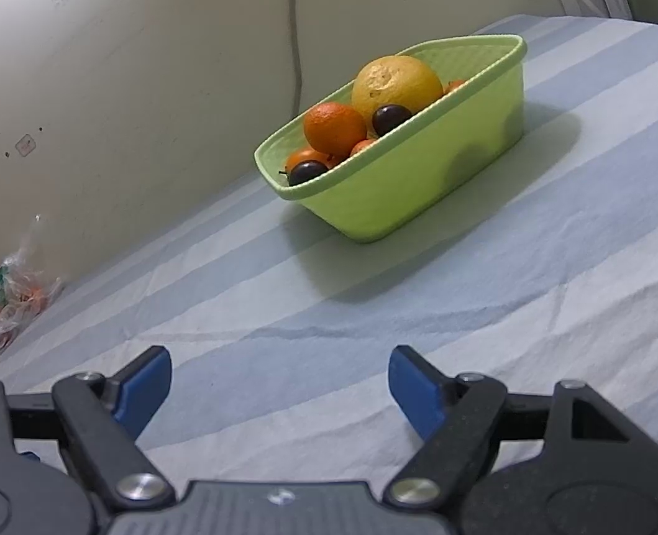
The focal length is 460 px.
Q: Is pixel (214, 417) at a shallower depth than the large yellow citrus at pixel (397, 85)? Write 1 for yes and 0 for no.
A: 1
Q: Pixel (129, 350) is how far from the camera?
A: 0.328 m.
Q: How far away does pixel (161, 128) sit from the point where this was shot?
A: 0.563 m.
Q: I'd like to know which is nearer the camera: pixel (383, 6) or pixel (324, 214).
A: Pixel (324, 214).
Q: What's the distance from my viewpoint to pixel (506, 335)?
A: 0.167 m.
Q: Where along the depth axis is pixel (536, 291), counting from the camera?
A: 0.173 m.
